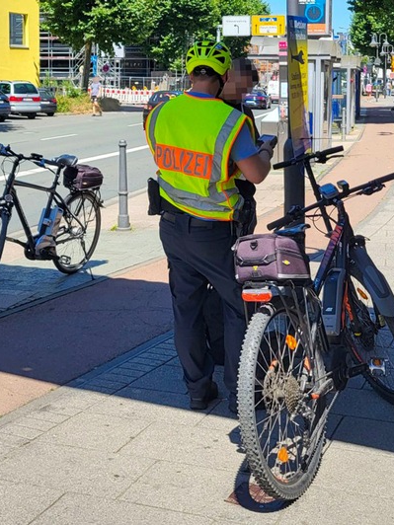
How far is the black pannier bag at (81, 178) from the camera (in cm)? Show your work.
Edge pixels: (63, 177), (103, 177)
True span ≈ 34.3 cm
Apparent span = 103 - 63 = 40 px
Focal length ≈ 1030 px
Depth = focal length · true span / apparent span = 1030 · 34.3 / 40 = 883.2 cm
